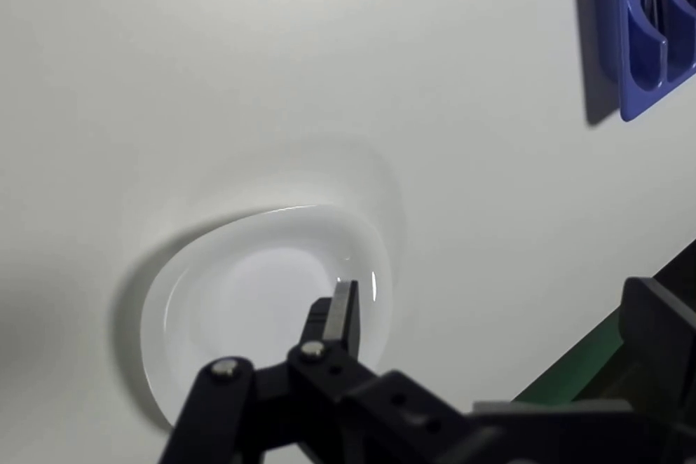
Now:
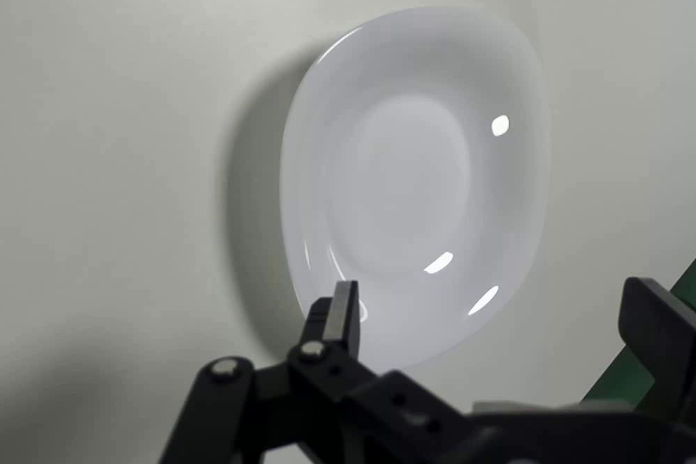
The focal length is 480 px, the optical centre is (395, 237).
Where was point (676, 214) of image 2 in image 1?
[570, 293]
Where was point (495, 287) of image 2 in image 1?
hidden
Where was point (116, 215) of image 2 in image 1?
[40, 349]
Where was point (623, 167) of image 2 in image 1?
[502, 265]
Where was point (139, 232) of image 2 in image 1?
[56, 358]
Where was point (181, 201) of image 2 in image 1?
[87, 336]
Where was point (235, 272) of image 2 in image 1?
[129, 375]
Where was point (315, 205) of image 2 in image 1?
[187, 333]
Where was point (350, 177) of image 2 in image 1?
[221, 307]
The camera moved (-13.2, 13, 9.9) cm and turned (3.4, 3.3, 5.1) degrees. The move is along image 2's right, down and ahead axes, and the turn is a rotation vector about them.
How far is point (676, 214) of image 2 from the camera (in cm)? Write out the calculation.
Match in image 1: (570, 293)
Lens distortion: small
Without the rotation = (570, 293) rotated by (-3.4, -3.3, -5.1) degrees = (546, 306)
Parallax in x = 546 - 676 = -130 px
Pixels from centre = 546 - 395 = 151 px
Depth = (focal length * move right - pixels from centre * move ahead) / parallax = (480 * (-13.2) - 151 * 9.9) / (-130) = (-6336 - 1494.9) / (-130) = -7830.9 / (-130) = 60.2 cm
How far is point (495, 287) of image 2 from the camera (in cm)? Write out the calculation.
Match in image 1: hidden, so can't triangulate
Depth: about 35.3 cm
